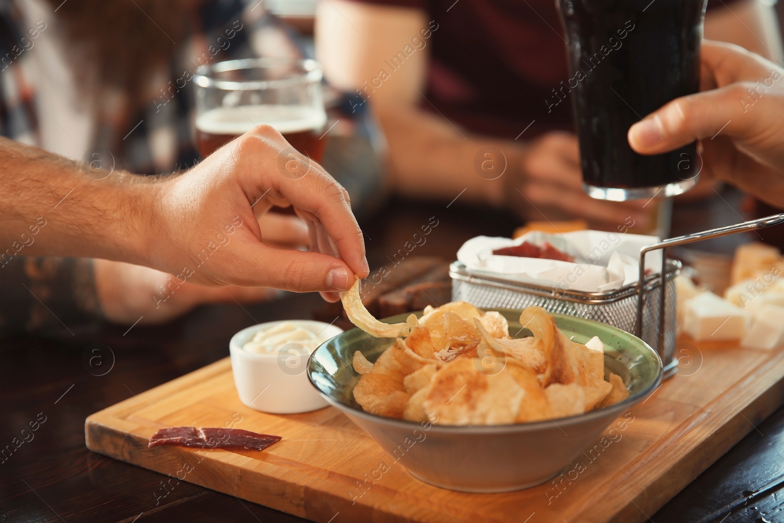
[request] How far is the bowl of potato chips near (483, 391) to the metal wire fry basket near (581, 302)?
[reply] 16.2 centimetres
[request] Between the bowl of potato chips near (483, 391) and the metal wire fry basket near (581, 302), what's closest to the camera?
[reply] the bowl of potato chips
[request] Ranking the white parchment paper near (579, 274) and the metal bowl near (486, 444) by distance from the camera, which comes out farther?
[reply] the white parchment paper
